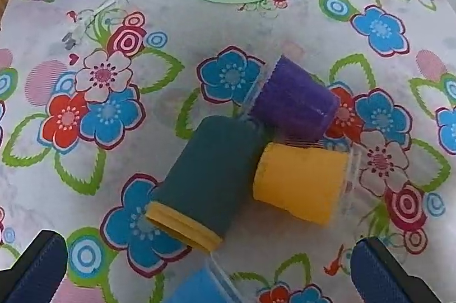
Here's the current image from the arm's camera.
Q: If you traced a finger across the picture starting from its right side, would it hit the dark teal cup at (208, 176) after the orange cup at (300, 182)?
a: no b: yes
A: b
Q: To give the dark teal cup at (208, 176) more sideways clearance from the purple cup at (292, 103), which way should the dark teal cup at (208, 176) be slid in the image, left or right?
a: right b: left
A: b
